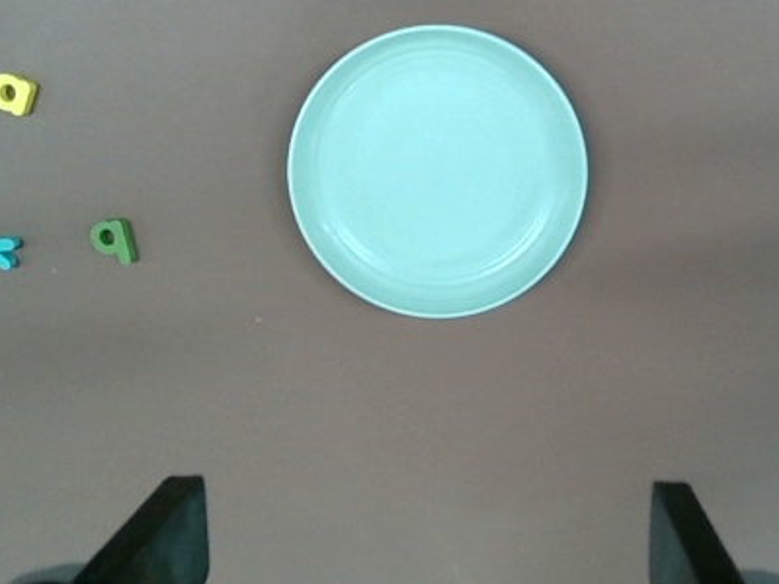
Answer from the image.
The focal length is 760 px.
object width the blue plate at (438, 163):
0.200 meters.
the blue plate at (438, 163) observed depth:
0.520 meters.
